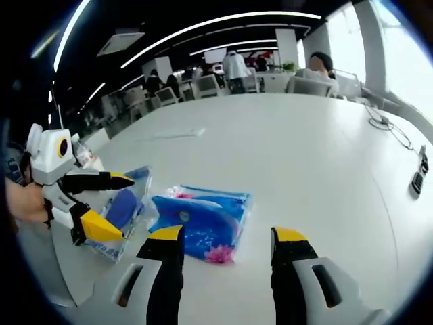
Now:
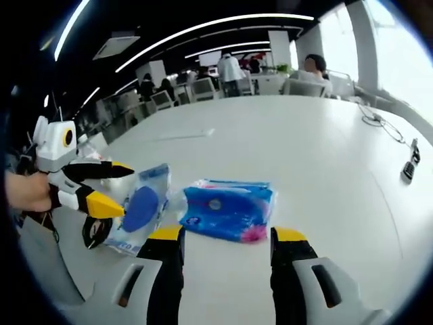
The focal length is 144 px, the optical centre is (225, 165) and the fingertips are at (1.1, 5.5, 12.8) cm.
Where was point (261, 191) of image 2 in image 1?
[232, 208]
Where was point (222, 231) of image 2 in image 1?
[190, 246]
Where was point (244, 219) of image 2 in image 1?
[213, 237]
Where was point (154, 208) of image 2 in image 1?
[131, 212]
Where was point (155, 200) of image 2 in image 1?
[133, 203]
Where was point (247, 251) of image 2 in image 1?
[213, 272]
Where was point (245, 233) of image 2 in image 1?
[212, 254]
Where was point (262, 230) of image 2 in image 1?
[229, 253]
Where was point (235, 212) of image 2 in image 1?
[204, 227]
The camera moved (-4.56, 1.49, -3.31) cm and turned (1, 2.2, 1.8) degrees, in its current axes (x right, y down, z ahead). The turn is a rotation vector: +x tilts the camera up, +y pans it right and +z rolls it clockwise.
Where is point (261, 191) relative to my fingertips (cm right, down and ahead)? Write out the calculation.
In image 1: (232, 208)
Lens distortion: small
Corrected for the turn = (232, 208) rotated by (-1, -2.2, -1.8) degrees = (228, 211)
Disparity in x = 228 - 261 = -33 px
Pixels from centre = 228 - 225 = 3 px
Depth = (focal length * move right - pixels from centre * move ahead) / disparity = (144 * (-4.56) - 3 * (-3.31)) / (-33) = (-656.64 - (-9.93)) / (-33) = -646.71 / (-33) = 19.6 cm
Right of the camera: about 5.1 cm
Down from the camera: about 3.8 cm
Offset = (right, down, depth) - fingertips = (5.1, 3.8, 19.6) - (1.1, 5.5, 12.8) = (4.0, -1.7, 6.8) cm
Between the fingers? no
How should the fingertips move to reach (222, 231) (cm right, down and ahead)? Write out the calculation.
In image 1: (190, 246)
Lens distortion: too large to triangulate
Depth: about 18.5 cm
Right of the camera: about -0.3 cm
Down from the camera: about 9.2 cm
Offset = (right, down, depth) - fingertips = (-0.3, 9.2, 18.5) - (1.1, 5.5, 12.8) = (-1.4, 3.7, 5.7) cm
Between the fingers? no
